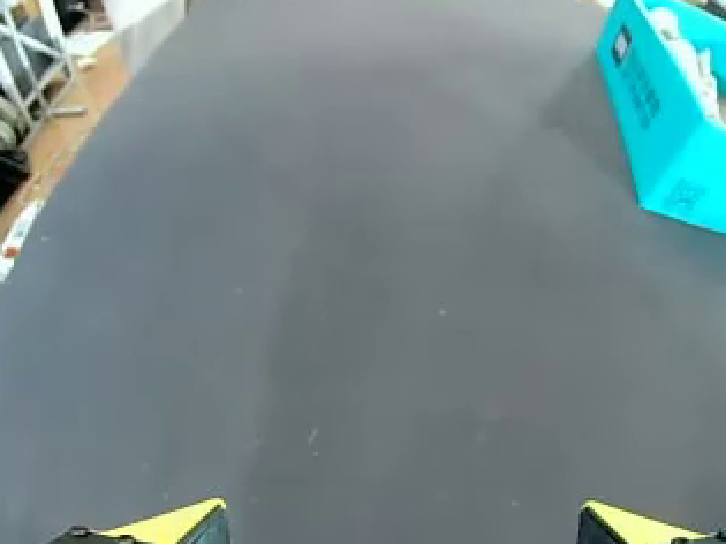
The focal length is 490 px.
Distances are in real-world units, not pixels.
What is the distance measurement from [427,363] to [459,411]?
0.045m

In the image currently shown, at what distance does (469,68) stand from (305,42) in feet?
0.729

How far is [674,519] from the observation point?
0.290 meters

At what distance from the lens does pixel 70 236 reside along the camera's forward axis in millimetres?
428

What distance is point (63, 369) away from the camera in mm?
351

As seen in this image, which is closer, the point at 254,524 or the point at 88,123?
the point at 254,524

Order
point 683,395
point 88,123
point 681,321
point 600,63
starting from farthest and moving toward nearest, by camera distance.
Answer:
point 88,123 > point 600,63 > point 681,321 > point 683,395

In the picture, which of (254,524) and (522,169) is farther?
(522,169)

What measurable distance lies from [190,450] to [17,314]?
0.766 ft

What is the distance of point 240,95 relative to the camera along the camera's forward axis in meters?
0.545

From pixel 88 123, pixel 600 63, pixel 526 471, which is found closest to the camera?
pixel 526 471

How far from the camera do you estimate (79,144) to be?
1628mm

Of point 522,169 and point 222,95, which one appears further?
point 222,95

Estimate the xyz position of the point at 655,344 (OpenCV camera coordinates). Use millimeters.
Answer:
(263, 60, 377)

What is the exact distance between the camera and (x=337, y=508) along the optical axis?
0.303 m

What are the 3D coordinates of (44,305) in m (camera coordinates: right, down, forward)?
(-0.299, 0.021, 0.385)

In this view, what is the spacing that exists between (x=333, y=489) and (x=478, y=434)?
0.113 m

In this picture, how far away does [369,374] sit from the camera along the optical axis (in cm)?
35.8

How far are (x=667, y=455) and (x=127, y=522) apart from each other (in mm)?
427

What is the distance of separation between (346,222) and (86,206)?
278mm

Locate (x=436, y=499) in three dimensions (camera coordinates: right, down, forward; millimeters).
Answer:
(50, 156, 307)

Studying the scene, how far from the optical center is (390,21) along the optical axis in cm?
65.6

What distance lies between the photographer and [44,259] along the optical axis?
1.353 ft
